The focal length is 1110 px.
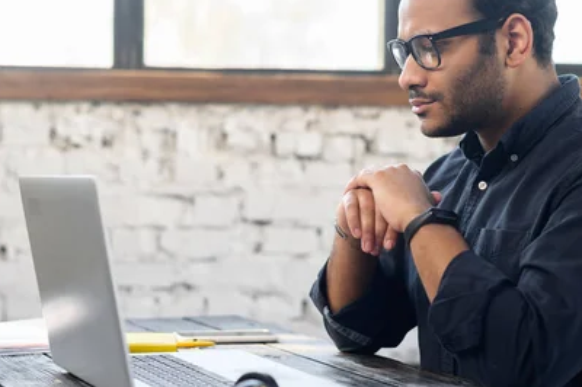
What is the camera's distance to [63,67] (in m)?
3.11

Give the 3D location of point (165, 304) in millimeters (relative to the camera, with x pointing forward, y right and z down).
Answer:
(3053, -346, 306)

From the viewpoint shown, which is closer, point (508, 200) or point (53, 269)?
point (53, 269)

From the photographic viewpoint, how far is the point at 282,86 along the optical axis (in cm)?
308

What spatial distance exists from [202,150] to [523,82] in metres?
1.45

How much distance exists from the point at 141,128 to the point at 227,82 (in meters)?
0.27

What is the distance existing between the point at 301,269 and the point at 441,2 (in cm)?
147

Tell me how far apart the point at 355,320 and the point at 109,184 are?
4.62 ft

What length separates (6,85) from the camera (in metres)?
3.01

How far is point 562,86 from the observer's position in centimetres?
174

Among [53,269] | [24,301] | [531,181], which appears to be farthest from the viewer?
[24,301]

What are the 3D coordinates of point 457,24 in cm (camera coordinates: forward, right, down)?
(173, 26, -27)

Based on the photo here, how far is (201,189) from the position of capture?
3.08 m

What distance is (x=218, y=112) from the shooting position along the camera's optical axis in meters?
3.09

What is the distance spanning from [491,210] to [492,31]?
0.94 feet

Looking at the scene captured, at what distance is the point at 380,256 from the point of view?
191 cm

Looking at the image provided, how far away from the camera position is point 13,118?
3.03 meters

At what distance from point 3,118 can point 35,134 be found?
0.31ft

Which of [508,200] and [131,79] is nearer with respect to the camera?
[508,200]

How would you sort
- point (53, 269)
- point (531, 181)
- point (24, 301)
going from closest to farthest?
point (53, 269) → point (531, 181) → point (24, 301)

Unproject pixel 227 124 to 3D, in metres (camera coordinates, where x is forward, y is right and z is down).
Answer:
(3.10, -0.18, -0.19)

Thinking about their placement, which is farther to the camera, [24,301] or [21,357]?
[24,301]

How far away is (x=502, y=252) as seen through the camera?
159 centimetres
